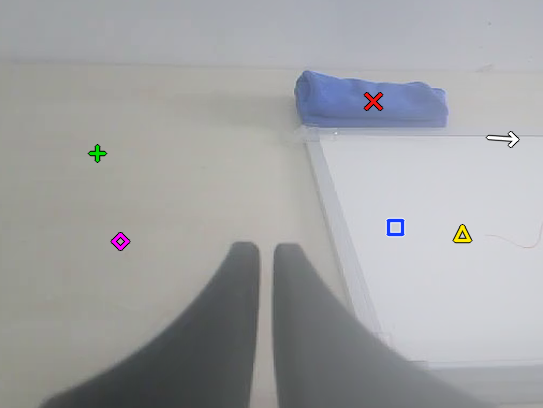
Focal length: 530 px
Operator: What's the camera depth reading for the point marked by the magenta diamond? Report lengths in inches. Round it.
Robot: 16 inches.
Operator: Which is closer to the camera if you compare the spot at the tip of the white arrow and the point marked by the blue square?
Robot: The point marked by the blue square.
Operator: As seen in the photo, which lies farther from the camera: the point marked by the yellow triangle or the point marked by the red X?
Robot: The point marked by the red X.
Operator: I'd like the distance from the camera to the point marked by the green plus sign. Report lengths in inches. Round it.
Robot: 20 inches.
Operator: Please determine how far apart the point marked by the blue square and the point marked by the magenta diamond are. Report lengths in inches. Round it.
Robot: 9 inches.
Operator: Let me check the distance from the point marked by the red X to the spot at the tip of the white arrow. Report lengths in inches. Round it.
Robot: 6 inches.
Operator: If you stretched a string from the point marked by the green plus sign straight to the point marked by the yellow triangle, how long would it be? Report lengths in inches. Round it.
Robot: 13 inches.
